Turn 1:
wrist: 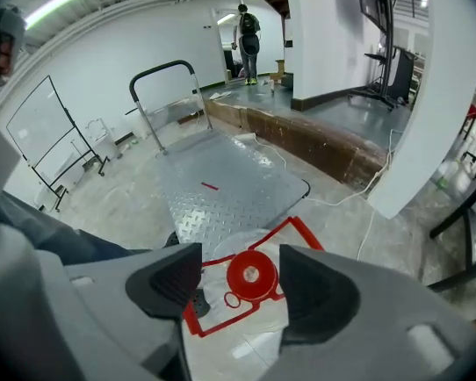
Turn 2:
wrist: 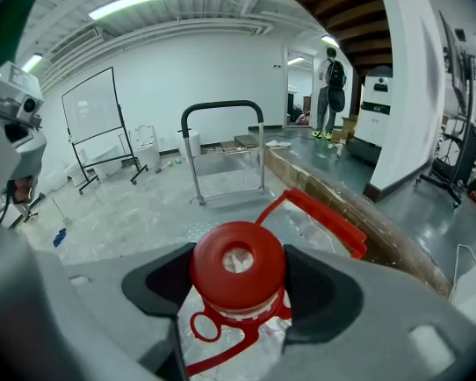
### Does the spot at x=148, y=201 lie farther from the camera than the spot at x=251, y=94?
no

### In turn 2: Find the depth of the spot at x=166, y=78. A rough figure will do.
Its depth is about 1865 millimeters.

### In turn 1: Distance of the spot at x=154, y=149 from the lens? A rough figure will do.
Roughly 1582 millimeters.

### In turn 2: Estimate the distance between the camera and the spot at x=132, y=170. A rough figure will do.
Approximately 2132 millimeters.

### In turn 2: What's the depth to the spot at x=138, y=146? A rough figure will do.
Approximately 2140 millimeters.

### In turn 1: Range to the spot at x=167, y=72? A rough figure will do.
Roughly 1947 millimeters.

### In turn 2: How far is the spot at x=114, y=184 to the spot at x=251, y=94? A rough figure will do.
Straight line: 3143 millimeters.

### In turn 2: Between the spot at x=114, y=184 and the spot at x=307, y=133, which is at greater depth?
The spot at x=307, y=133 is farther.

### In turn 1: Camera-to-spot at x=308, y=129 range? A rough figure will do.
Around 777 millimeters.

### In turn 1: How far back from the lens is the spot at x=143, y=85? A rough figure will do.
The spot at x=143, y=85 sits about 1857 millimeters away.

